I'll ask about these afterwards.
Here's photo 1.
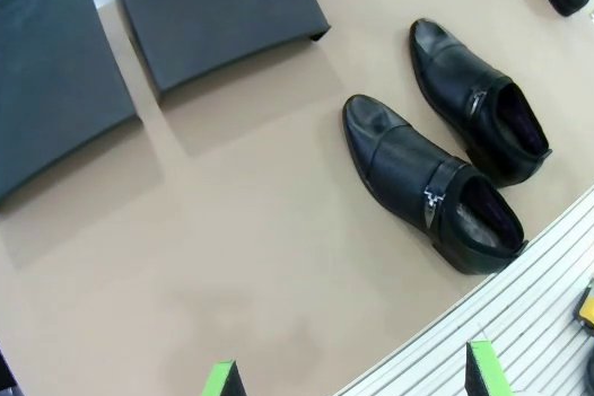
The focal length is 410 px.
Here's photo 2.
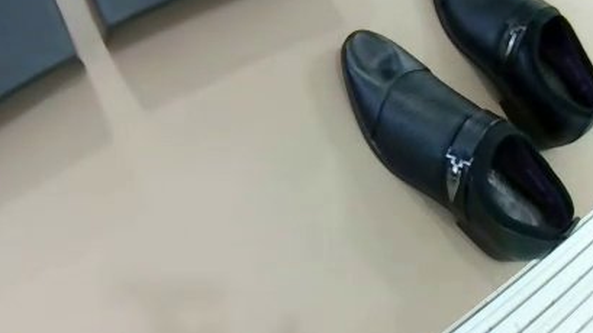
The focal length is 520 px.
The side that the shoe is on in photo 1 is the right.
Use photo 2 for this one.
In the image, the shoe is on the right.
